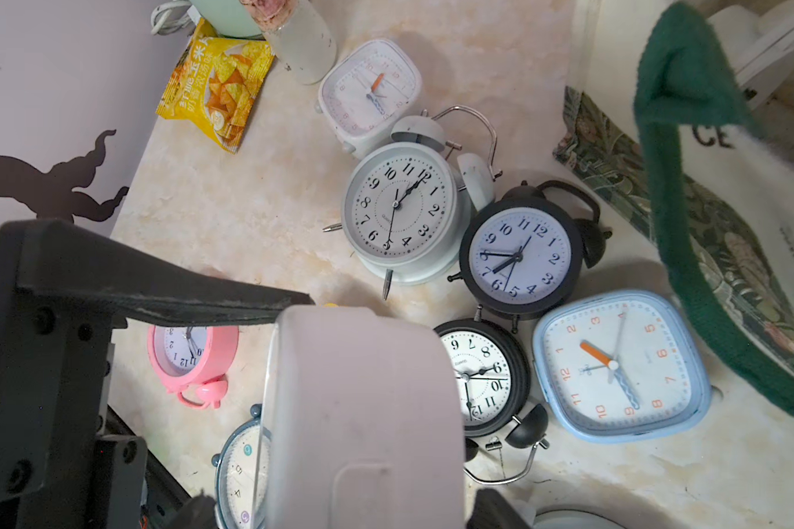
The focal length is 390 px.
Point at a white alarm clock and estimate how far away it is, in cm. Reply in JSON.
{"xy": [371, 86], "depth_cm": 38.1}
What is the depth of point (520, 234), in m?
0.302
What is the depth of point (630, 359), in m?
0.267
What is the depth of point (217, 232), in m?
0.493
